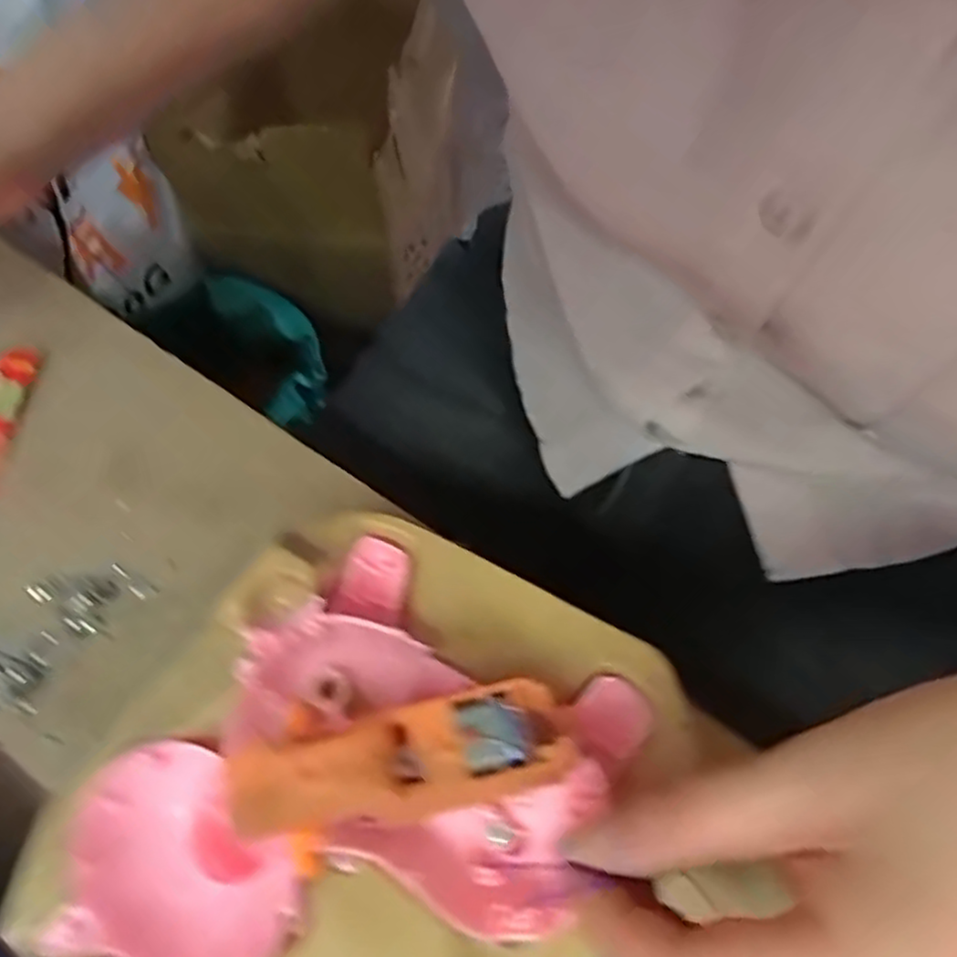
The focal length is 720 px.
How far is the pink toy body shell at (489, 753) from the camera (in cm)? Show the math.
Edges: (246, 638), (605, 805)
True size ≈ 12.8 cm
Apparent size = √((605 - 246)² + (805 - 638)²) = 396 px
Depth = focal length × true size / apparent size = 720 × 12.8 / 396 = 23.3 cm
